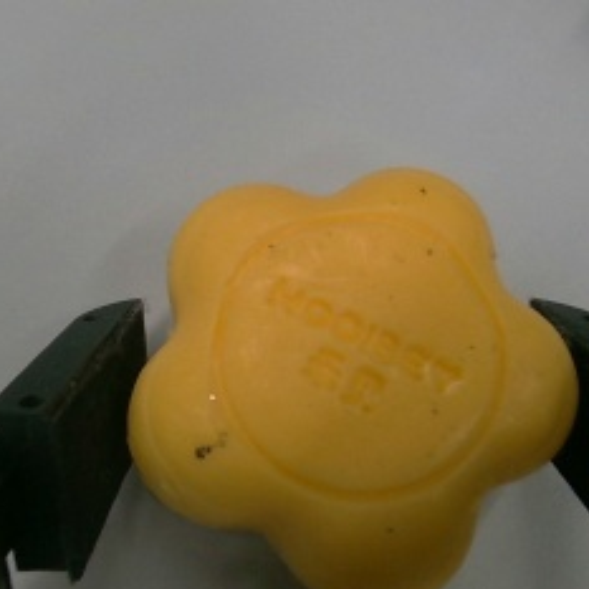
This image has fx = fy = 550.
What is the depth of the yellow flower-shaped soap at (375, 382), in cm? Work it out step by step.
Actual size ≈ 5.4 cm
Edge pixels: (170, 263), (526, 471)
Size in the image = √((526 - 170)² + (471 - 263)²) = 412 px
Distance from the camera = focal length · actual size / size in the image = 550 · 5.4 / 412 = 7.2 cm
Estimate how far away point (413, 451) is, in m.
0.070
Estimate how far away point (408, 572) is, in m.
0.070
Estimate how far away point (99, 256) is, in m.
0.113
